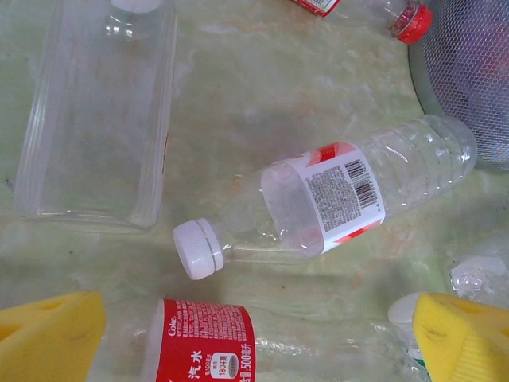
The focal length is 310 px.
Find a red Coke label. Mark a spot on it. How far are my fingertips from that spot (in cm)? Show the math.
Where the fingertips would meet: at (258, 288), depth ≈ 9.5 cm
Red Coke label: at (207, 345), depth ≈ 14.5 cm
Ahead = object depth - fingertip depth = 14.5 - 9.5 = 5.0 cm
Right of the fingertips ≈ -2.3 cm
Down from the fingertips ≈ 4.2 cm
Straight-line distance = √(ahead² + right² + down²) = √(5.0² + (-2.3)² + 4.2²) = 6.9 cm
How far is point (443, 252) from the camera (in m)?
0.283
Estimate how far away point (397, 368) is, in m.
0.245
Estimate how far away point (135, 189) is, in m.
0.198
